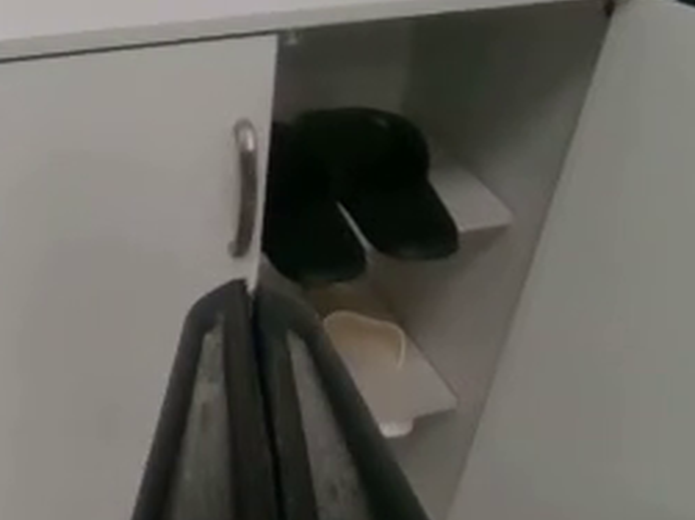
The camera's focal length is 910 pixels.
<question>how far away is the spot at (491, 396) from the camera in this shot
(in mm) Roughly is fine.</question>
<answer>783 mm</answer>
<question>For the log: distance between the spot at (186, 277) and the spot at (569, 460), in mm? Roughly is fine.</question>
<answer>374 mm</answer>
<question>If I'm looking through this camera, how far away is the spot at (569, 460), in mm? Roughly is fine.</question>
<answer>750 mm</answer>
